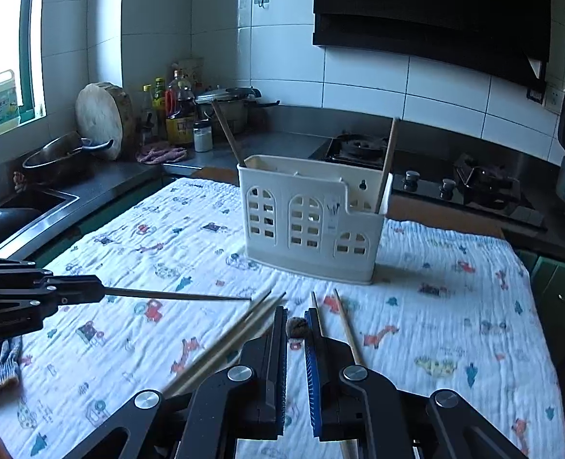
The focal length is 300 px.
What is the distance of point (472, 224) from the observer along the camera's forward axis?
0.553 m

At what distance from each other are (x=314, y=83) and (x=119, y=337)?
112.5cm

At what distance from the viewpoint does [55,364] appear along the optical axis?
24.9 cm

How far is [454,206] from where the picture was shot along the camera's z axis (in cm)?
66.7

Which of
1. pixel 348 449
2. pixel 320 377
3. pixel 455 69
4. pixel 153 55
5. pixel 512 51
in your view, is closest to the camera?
pixel 320 377

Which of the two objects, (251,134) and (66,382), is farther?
(251,134)

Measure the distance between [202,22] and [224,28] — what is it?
13.3cm

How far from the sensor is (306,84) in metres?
1.116

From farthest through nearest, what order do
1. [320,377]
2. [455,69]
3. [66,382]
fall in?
[455,69] → [66,382] → [320,377]

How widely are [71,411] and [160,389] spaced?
108 millimetres

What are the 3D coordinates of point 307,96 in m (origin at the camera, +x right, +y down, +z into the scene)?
(0.098, -0.551, 1.142)

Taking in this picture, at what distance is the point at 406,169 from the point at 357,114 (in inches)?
13.53

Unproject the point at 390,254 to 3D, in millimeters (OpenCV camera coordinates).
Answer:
(172, 40, 453)

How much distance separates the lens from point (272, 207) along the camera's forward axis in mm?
386

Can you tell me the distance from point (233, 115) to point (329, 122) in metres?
0.382

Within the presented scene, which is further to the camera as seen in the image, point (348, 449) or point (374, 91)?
point (374, 91)

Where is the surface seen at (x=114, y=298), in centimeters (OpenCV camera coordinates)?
(-23.0, 9.1, 35.5)

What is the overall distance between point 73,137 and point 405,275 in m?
1.064

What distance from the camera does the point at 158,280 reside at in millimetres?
392

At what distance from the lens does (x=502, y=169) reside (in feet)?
2.663

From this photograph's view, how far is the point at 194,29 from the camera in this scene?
114.8cm

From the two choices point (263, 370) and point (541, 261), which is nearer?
point (263, 370)

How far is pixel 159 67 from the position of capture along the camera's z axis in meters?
1.063
